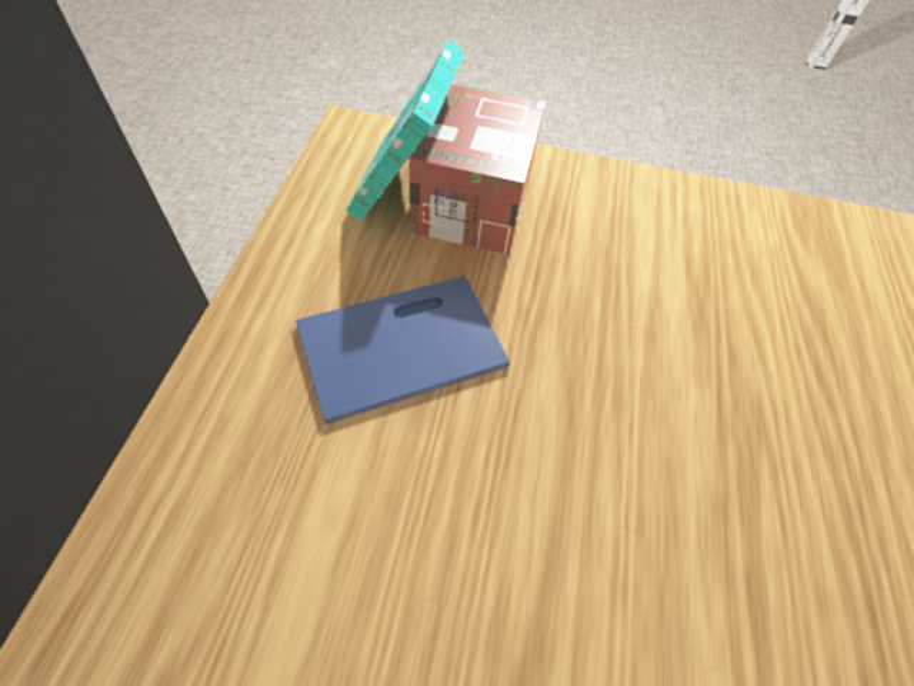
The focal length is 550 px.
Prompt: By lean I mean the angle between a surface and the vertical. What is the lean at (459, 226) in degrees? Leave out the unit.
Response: 0

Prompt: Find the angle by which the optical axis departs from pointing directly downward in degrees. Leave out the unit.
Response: 34

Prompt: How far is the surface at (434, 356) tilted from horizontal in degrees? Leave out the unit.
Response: 0

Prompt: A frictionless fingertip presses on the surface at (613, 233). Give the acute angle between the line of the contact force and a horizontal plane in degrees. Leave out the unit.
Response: 90

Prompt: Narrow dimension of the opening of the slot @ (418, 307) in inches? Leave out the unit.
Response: 0.5

